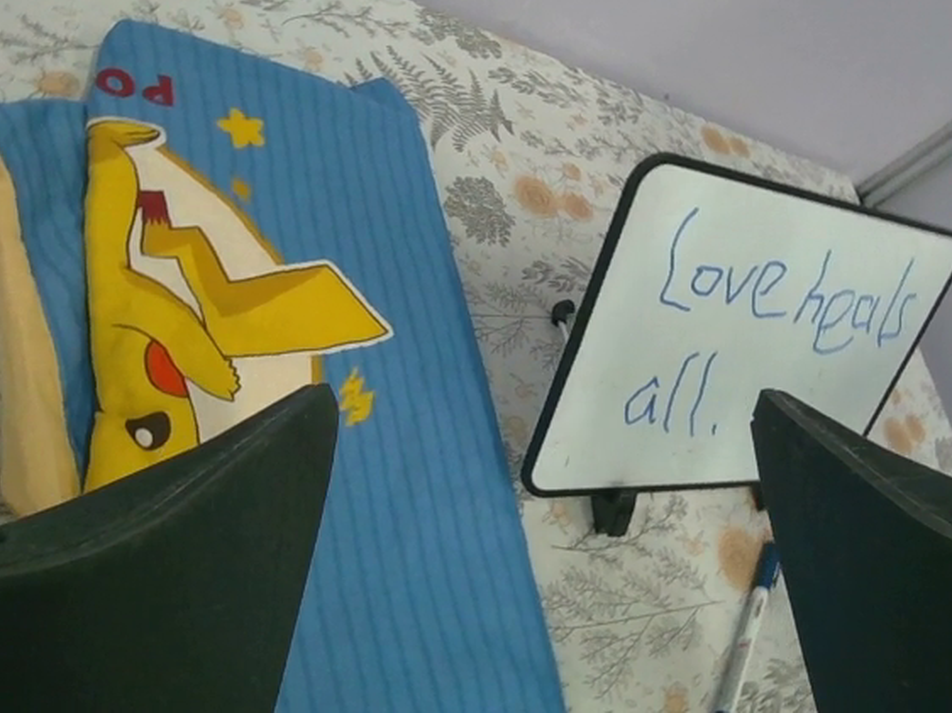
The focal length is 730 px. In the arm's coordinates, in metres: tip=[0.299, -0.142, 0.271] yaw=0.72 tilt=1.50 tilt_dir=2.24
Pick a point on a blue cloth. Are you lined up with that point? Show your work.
Blue cloth: at (431, 392)
Where the gripper would land if lowered straight down: (248, 632)
Gap right in the image: about 0.070 m
Gap up in the image: about 0.139 m
Image right, in the arm's axes = (cos(yaw), sin(yaw)) = (cos(0.72), sin(0.72)) = (0.752, 0.659)
Image up, in the arm's axes = (-sin(yaw), cos(yaw)) = (-0.659, 0.752)
Move = gap right * image right + gap up * image up = 0.070 * (0.752, 0.659) + 0.139 * (-0.659, 0.752) = (-0.039, 0.151) m
Target = tip + move = (0.299, -0.142) + (-0.039, 0.151) = (0.260, 0.009) m
Distance to move = sqrt((-0.039)^2 + 0.151^2) = 0.156 m
Lined up (within 0.02 m)? 0.156 >= 0.02, so no
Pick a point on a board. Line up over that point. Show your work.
Board: at (752, 332)
Where the gripper would land if lowered straight down: (248, 632)
Gap right in the image: about 0.229 m
Gap up in the image: about 0.175 m
Image right, in the arm's axes = (cos(yaw), sin(yaw)) = (cos(0.72), sin(0.72)) = (0.752, 0.659)
Image up, in the arm's axes = (-sin(yaw), cos(yaw)) = (-0.659, 0.752)
Move = gap right * image right + gap up * image up = 0.229 * (0.752, 0.659) + 0.175 * (-0.659, 0.752) = (0.057, 0.283) m
Target = tip + move = (0.299, -0.142) + (0.057, 0.283) = (0.356, 0.141) m
Distance to move = sqrt(0.057^2 + 0.283^2) = 0.289 m
Lined up already (within 0.02 m)? 0.289 >= 0.02, so no
